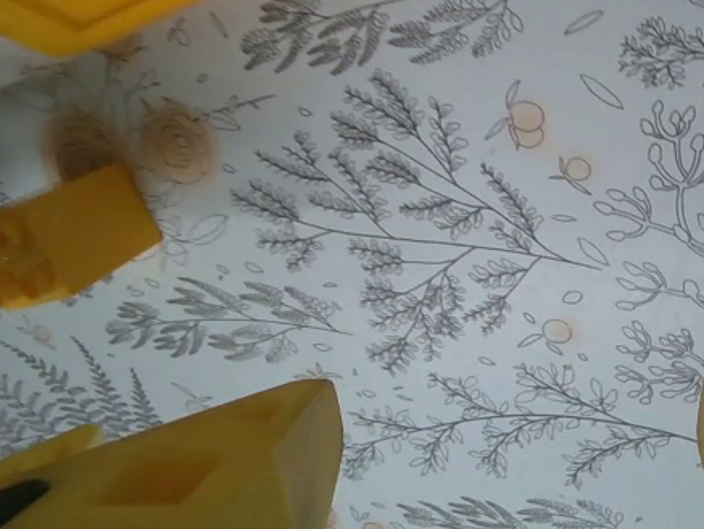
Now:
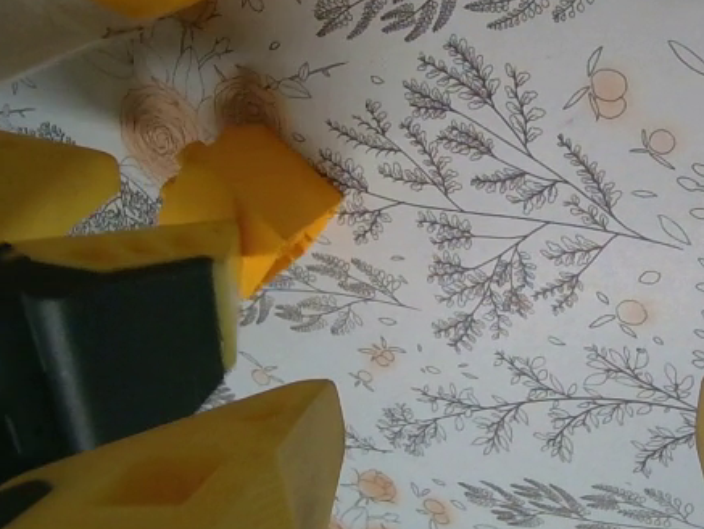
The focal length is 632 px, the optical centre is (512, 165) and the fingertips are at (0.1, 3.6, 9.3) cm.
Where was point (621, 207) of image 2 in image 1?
[542, 231]
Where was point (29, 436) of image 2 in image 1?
out of view
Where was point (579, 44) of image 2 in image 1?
[497, 78]
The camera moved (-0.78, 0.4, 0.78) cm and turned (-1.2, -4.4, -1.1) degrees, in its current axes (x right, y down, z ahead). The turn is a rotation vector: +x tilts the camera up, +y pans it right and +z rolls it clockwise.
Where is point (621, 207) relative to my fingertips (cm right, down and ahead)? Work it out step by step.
In image 1: (542, 231)
Lens distortion: small
Without the rotation = (542, 231) rotated by (1.2, 4.4, 1.1) degrees = (590, 219)
Disparity in x = 590 - 621 = -31 px
Pixels from centre = 590 - 512 = 78 px
Depth = (focal length · move right - pixels from centre · move ahead) / disparity = (632 · (-0.78) - 78 · 0.78) / (-31) = (-492.96 - 60.84) / (-31) = -553.8 / (-31) = 17.9 cm
Right of the camera = (x - centre x) · depth / focal length = (621 - 512) · 17.9 / 632 = 3.1 cm
Down from the camera = (y - centre y) · depth / focal length = (207 - 165) · 17.9 / 632 = 1.2 cm
Offset = (right, down, depth) - fingertips = (3.1, 1.2, 17.9) - (0.1, 3.6, 9.3) = (3.0, -2.4, 8.6) cm
Is that point where the fingertips would close? no
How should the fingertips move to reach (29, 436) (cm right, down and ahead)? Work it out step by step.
In image 1: out of view, so can't triangulate
Depth by eye ≈ 12.3 cm
Right of the camera = (x - centre x) · depth / focal length = (29 - 512) · 12.3 / 632 = -9.4 cm
Down from the camera = (y - centre y) · depth / focal length = (436 - 165) · 12.3 / 632 = 5.3 cm
Offset = (right, down, depth) - fingertips = (-9.4, 5.3, 12.3) - (0.1, 3.6, 9.3) = (-9.5, 1.7, 3.0) cm
Is that point where the fingertips would close? no
